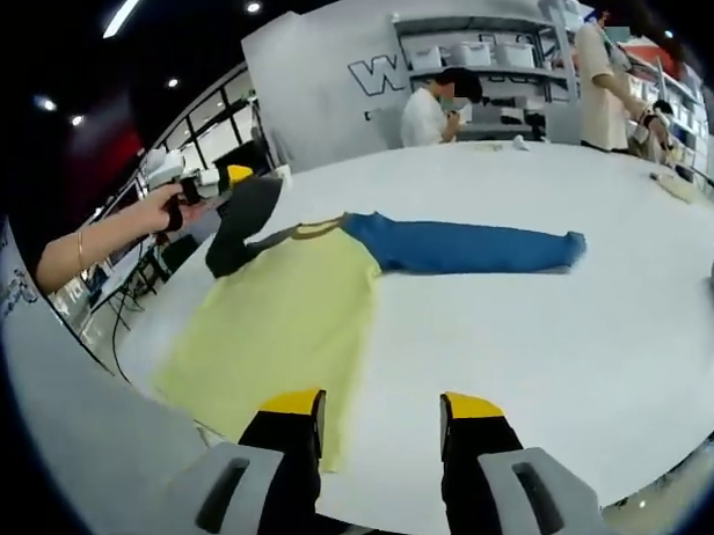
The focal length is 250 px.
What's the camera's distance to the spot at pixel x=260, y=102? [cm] 244.8
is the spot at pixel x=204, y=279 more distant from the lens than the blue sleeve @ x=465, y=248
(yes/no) yes
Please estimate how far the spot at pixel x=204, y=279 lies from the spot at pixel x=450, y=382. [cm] 55.8
